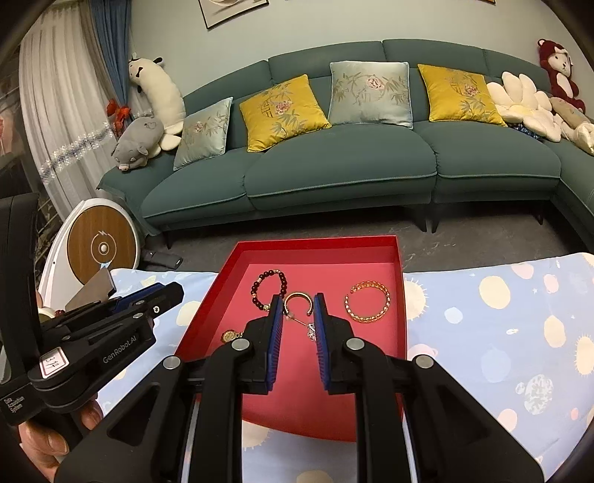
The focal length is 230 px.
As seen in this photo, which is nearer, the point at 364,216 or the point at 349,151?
the point at 349,151

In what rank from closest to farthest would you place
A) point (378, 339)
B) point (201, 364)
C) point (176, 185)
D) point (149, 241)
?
point (201, 364) → point (378, 339) → point (176, 185) → point (149, 241)

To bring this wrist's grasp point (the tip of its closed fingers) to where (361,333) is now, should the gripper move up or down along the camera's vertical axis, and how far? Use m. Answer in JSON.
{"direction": "down", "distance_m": 0.068}

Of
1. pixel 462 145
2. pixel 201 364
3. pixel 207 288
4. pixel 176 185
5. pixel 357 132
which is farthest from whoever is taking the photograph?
pixel 176 185

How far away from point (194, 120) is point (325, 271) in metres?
1.347

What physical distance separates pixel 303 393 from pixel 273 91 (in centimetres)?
127.7

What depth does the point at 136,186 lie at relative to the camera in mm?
1041

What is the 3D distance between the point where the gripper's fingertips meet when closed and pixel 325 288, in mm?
180

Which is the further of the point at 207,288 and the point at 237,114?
the point at 237,114

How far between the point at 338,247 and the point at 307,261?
5.5 centimetres

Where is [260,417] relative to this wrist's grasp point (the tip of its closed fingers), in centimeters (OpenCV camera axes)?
(-4.0, 14.7, 5.5)

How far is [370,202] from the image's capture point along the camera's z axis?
776 millimetres

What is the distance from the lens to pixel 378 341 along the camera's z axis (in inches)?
8.77

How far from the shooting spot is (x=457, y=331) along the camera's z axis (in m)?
0.196

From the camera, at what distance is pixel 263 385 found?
0.201 feet

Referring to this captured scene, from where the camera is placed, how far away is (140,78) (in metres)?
1.141

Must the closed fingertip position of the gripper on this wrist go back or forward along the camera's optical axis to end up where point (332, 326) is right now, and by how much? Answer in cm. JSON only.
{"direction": "back", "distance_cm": 4.1}

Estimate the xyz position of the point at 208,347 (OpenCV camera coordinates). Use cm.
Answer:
(-11.9, 14.2, 26.4)

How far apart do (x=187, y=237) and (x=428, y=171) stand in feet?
4.474

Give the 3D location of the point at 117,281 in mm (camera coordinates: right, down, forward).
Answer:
(-472, 106, 455)

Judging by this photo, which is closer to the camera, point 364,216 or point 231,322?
point 231,322

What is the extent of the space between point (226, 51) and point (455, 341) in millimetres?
1826

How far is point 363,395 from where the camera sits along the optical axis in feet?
0.166

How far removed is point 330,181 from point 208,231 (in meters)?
0.909

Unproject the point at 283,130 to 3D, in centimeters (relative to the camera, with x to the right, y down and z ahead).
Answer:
(-6.6, -52.1, 99.7)

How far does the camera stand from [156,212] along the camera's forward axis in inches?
39.97

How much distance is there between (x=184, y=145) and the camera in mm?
1183
